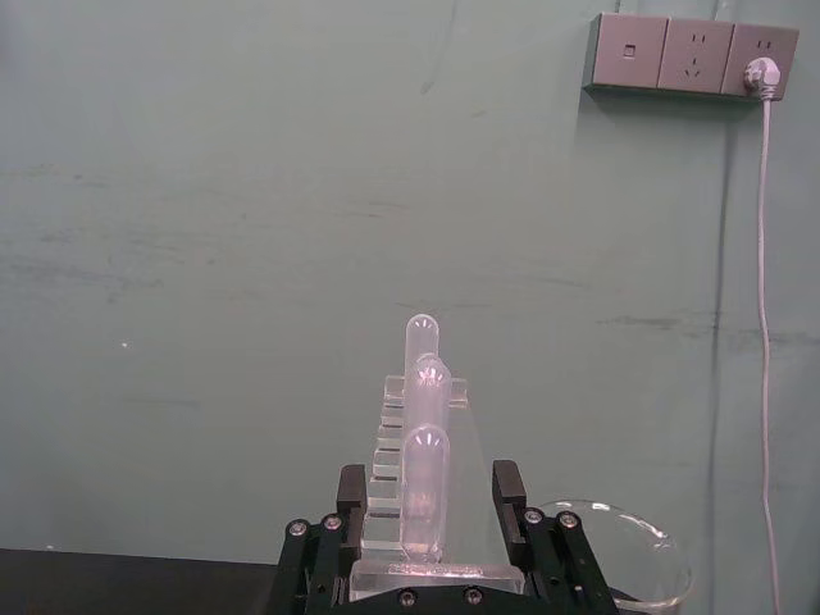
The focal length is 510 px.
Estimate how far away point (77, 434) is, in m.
0.77
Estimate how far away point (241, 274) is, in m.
0.71
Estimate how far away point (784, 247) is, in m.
0.71
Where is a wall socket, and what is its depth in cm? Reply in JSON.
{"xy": [684, 57], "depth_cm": 63.4}
